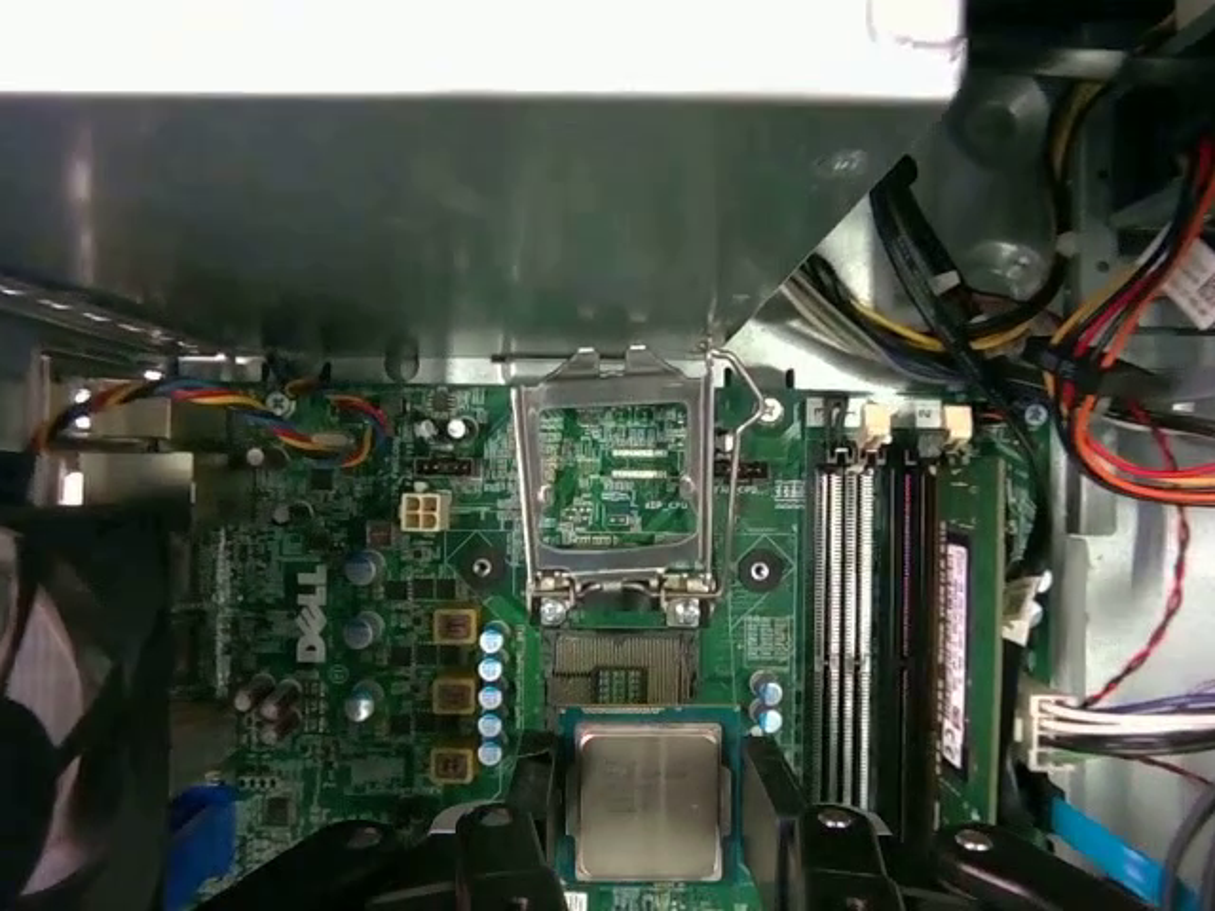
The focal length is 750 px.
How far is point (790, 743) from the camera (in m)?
0.20
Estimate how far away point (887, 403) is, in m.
0.20
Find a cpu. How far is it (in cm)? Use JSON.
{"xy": [650, 803], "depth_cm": 15.2}
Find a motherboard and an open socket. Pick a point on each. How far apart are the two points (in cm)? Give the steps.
Motherboard: pixel (344, 551), depth ≈ 20.4 cm
Open socket: pixel (612, 669), depth ≈ 20.2 cm
Difference in the image plane ≈ 7.9 cm
Depth difference = 20.4 − 20.2 = 0.2 cm
Straight-line distance = √(difference in the image plane² + depth difference²) = √(7.9² + 0.2²) = 7.9 cm
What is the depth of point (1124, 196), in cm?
20.4
